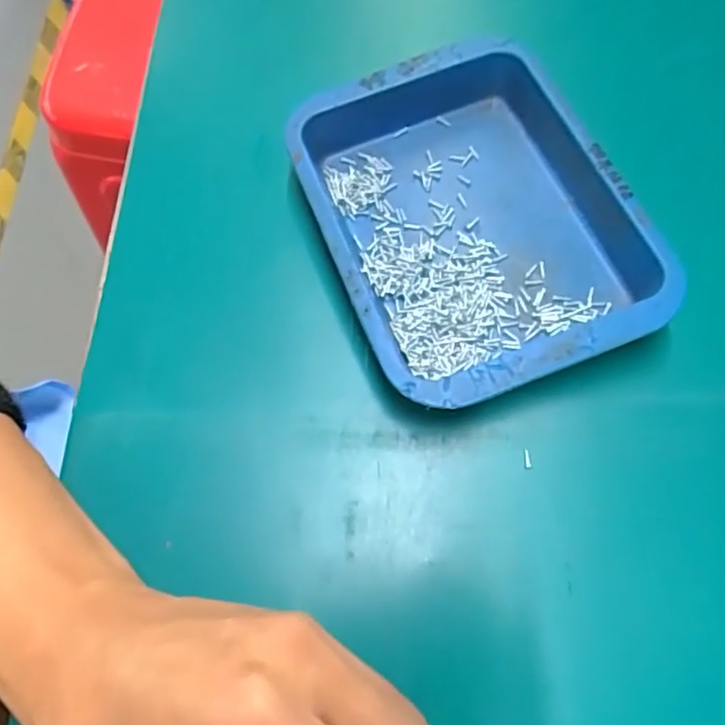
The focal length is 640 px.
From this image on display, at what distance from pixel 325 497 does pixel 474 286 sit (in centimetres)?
10.4

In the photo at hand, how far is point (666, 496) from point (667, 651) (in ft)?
0.18

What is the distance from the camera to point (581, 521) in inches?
9.22

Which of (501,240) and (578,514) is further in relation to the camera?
(501,240)

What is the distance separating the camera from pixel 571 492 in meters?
0.24

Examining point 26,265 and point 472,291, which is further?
point 26,265

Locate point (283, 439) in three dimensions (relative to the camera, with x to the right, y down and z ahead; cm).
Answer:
(-3.1, 3.1, 25.2)

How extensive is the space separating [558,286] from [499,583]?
0.12 m

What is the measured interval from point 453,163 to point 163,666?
230 millimetres

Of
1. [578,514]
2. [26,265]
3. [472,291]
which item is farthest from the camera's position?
[26,265]

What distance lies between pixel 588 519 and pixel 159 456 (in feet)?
0.54

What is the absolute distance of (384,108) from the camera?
0.950 feet

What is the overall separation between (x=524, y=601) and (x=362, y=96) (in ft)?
0.71

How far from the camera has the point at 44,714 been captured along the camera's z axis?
0.569ft

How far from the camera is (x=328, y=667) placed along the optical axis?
0.17 meters

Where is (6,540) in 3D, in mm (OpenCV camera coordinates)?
(-109, 55, 195)

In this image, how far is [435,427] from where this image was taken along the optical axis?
25.2cm

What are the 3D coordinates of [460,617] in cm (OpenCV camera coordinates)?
(3.5, 9.2, 23.0)

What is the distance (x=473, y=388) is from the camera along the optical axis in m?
0.23

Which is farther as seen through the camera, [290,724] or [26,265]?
[26,265]

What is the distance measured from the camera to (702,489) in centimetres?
23.3

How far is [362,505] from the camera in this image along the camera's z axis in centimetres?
24.0

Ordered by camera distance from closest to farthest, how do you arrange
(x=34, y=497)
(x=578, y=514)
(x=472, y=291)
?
(x=34, y=497), (x=578, y=514), (x=472, y=291)
